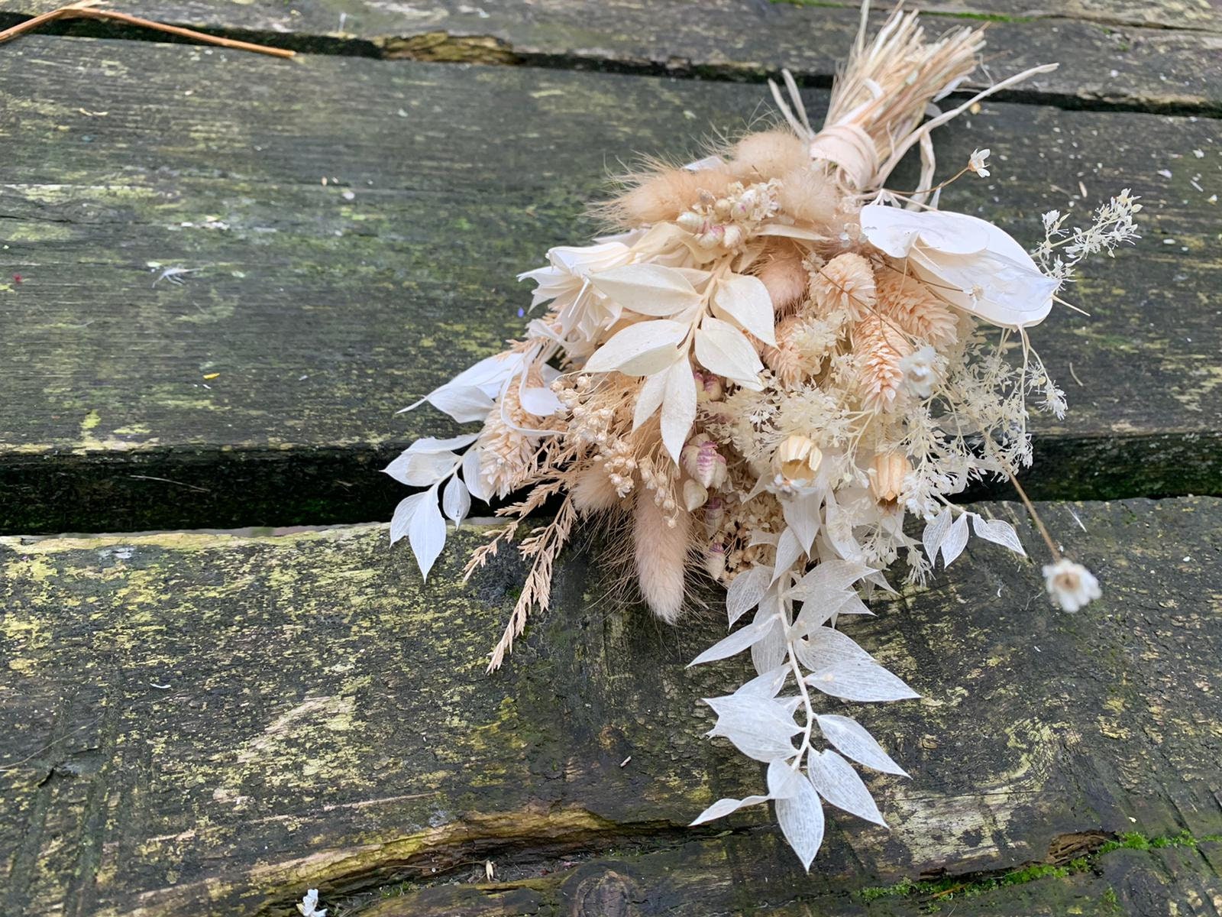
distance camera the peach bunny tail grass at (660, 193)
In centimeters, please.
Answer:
approximately 36.4 centimeters
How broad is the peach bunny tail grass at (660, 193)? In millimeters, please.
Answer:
approximately 22 millimeters
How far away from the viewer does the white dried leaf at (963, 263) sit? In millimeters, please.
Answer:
approximately 340 millimeters
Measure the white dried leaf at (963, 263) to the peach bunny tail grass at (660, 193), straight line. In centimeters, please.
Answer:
approximately 10.7 centimeters
